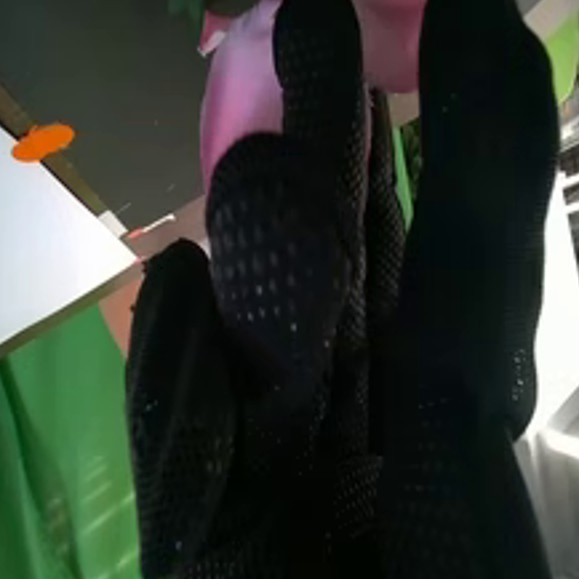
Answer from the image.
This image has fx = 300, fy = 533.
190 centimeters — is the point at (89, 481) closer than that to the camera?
Yes.
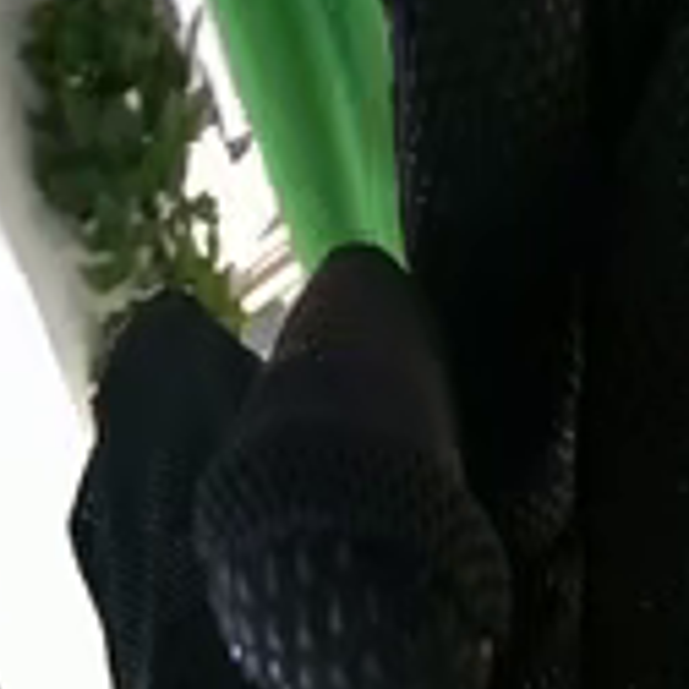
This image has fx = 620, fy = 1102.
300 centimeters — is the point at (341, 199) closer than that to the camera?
Yes.
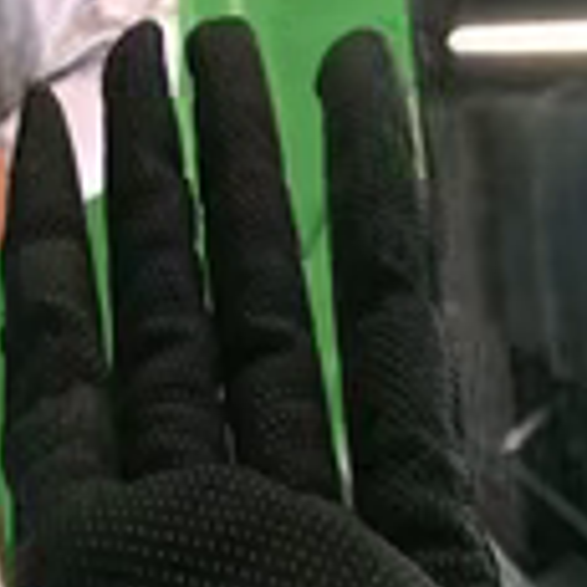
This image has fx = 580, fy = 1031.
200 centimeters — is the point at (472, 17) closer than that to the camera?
No.
